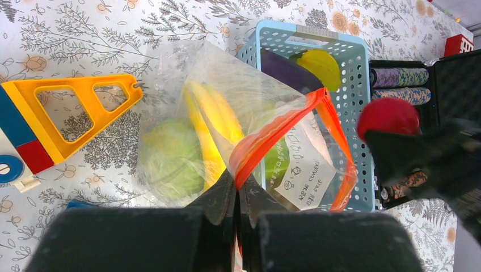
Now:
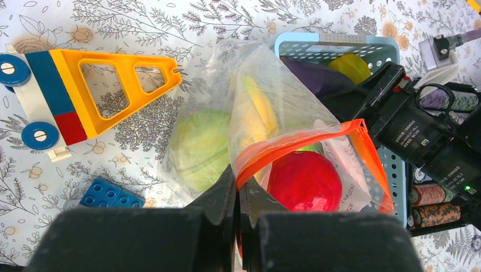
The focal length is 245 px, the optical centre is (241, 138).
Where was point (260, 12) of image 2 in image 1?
[212, 18]
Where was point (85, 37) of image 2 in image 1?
[39, 65]
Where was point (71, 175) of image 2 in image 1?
[44, 202]
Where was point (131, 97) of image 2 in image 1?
[94, 118]
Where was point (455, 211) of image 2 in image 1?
[423, 179]
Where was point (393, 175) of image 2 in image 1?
[363, 156]
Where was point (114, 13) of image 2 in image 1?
[65, 38]
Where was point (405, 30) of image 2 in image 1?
[354, 18]
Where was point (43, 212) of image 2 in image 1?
[20, 244]
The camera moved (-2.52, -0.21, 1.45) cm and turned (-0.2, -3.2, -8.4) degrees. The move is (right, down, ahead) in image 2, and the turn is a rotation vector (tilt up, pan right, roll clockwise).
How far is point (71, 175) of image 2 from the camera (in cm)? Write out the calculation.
Match in image 1: (44, 202)
Lens distortion: small
Without the rotation = (44, 202) rotated by (0.2, 3.2, 8.4) degrees = (59, 171)
Parallax in x = 59 − 71 = -12 px
Pixels from centre = 59 − 241 = -182 px
Depth = (focal length × move right − pixels from centre × move ahead) / parallax = (245 × (-2.52) − (-182) × 1.45) / (-12) = (-617.4 − (-263.9)) / (-12) = -353.5 / (-12) = 29.5 cm
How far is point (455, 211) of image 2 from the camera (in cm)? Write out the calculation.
Match in image 1: (423, 179)
Lens distortion: small
Without the rotation = (423, 179) rotated by (0.2, 3.2, 8.4) degrees = (437, 208)
Parallax in x = 437 − 455 = -18 px
Pixels from centre = 437 − 241 = 196 px
Depth = (focal length × move right − pixels from centre × move ahead) / parallax = (245 × (-2.52) − 196 × 1.45) / (-18) = (-617.4 − 284.2) / (-18) = -901.6 / (-18) = 50.1 cm
